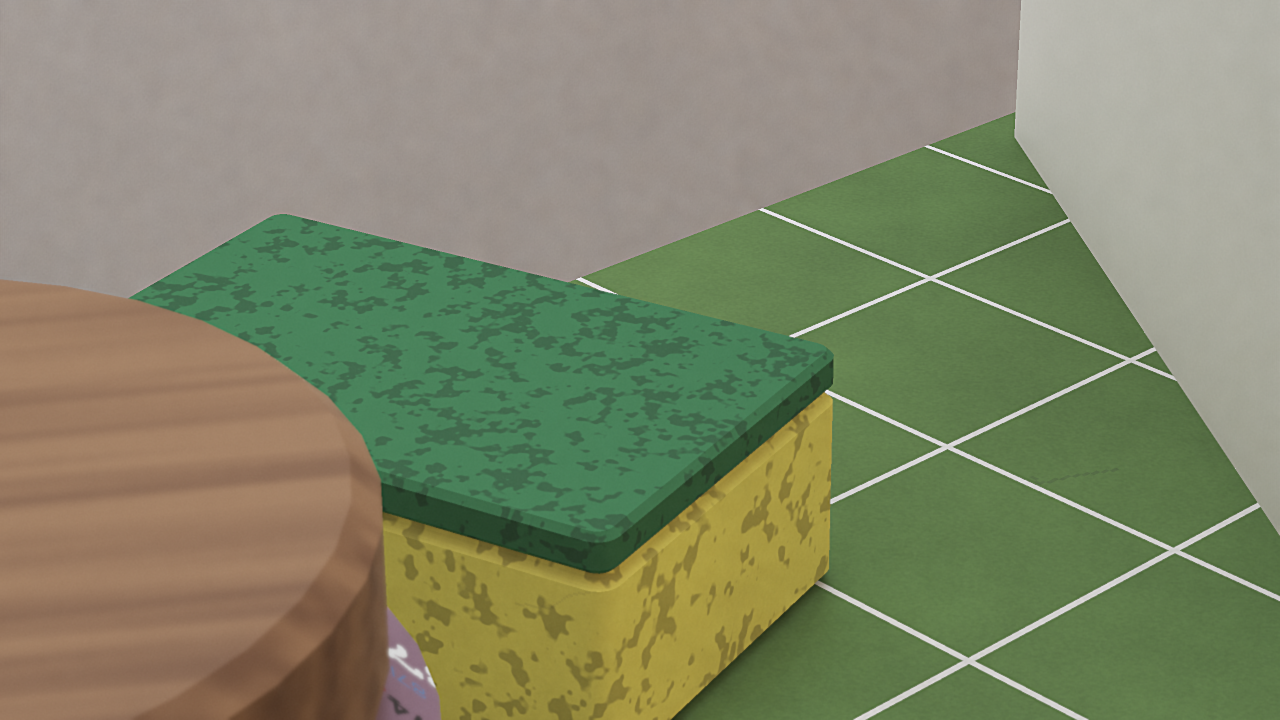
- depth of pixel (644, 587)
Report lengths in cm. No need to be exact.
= 38
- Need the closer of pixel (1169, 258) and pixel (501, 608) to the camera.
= pixel (501, 608)
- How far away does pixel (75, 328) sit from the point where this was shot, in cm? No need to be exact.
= 23
